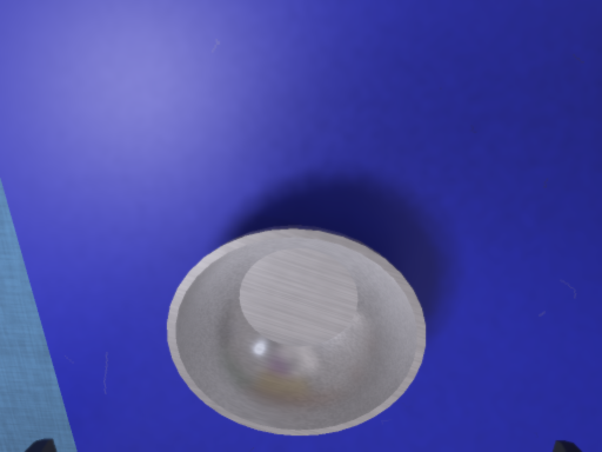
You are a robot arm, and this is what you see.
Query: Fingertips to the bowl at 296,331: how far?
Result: 11.7 centimeters.
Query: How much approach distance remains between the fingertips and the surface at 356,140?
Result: 10.8 centimeters.
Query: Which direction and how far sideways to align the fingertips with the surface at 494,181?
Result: 6.7 centimeters to the right.
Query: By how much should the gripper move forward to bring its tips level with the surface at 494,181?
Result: 10.6 centimeters.
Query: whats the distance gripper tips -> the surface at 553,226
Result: 14.0 centimeters.
